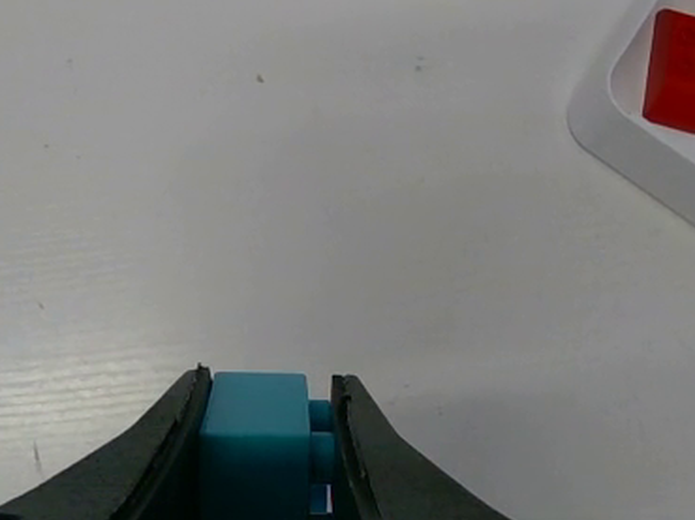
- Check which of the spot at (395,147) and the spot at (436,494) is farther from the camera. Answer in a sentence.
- The spot at (395,147) is deeper.
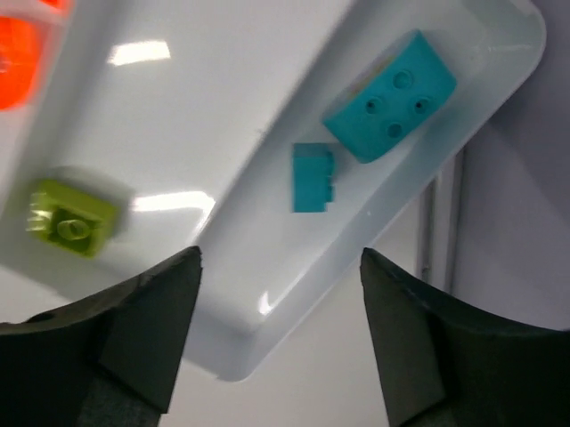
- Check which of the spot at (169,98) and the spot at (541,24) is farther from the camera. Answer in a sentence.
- The spot at (169,98) is deeper.
